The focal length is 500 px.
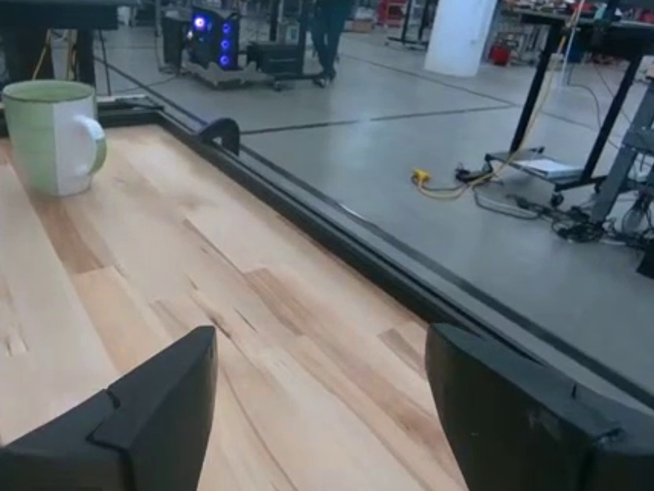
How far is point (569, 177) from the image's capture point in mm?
3134

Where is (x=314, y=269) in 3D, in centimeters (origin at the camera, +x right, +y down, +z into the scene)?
(-1.2, 2.1, 44.9)

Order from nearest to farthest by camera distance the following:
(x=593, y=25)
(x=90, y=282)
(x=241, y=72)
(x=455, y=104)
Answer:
(x=90, y=282) → (x=593, y=25) → (x=241, y=72) → (x=455, y=104)

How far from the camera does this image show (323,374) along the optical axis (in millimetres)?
334

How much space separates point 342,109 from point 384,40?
3093mm

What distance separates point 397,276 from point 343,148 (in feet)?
10.598

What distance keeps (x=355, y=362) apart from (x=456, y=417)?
0.857 feet

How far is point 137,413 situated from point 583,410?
60mm

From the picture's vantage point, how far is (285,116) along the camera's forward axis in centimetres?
410.0

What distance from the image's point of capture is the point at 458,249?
8.078 feet

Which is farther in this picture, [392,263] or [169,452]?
[392,263]

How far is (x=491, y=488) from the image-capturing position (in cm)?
8.3

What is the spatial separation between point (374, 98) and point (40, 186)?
15.778 feet

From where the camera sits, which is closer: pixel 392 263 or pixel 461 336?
pixel 461 336

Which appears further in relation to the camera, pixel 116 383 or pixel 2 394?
pixel 2 394

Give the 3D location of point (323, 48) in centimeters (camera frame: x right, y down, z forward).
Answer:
(-4.4, -198.1, 502.8)

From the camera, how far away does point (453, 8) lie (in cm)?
588.7

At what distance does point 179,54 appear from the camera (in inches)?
196.19

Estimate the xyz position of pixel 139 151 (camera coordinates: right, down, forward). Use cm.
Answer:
(-25.3, -12.7, 64.7)

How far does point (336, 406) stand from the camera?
12.25 inches

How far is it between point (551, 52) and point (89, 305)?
11.103 ft

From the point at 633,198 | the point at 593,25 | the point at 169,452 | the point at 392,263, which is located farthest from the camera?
the point at 633,198

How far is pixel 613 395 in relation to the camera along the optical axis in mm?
1669
